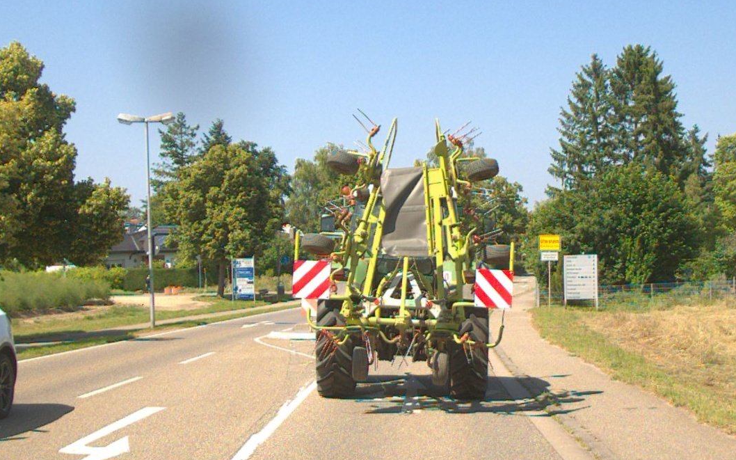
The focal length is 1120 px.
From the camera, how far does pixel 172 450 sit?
1034 centimetres

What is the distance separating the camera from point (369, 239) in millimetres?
13281

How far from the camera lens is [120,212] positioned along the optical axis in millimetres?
35238

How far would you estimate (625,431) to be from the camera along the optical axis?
11.4 metres

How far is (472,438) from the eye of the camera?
11206 mm

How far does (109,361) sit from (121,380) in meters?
3.99

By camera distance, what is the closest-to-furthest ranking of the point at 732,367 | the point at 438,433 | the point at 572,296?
the point at 438,433 → the point at 732,367 → the point at 572,296

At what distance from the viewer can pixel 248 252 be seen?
72287 millimetres

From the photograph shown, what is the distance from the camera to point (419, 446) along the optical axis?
35.0 ft

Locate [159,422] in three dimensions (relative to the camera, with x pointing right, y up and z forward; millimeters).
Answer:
(-2316, -2038, 12484)

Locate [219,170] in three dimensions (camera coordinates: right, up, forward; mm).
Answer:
(-9692, 3648, 73742)

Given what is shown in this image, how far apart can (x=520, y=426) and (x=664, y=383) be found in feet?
15.8

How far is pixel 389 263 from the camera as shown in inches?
585

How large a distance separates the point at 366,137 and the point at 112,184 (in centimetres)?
2334

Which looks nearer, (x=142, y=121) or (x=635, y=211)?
(x=142, y=121)

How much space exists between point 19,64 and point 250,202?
38522 millimetres

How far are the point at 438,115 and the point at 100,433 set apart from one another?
206 inches

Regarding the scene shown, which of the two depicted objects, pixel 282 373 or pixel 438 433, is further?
pixel 282 373

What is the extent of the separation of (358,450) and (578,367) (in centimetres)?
967

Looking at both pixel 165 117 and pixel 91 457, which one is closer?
pixel 91 457

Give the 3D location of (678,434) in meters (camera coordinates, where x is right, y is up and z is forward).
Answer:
(3.05, -1.92, 10.89)

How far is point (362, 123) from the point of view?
13398mm

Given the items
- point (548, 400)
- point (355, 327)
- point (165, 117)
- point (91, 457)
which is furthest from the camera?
point (165, 117)
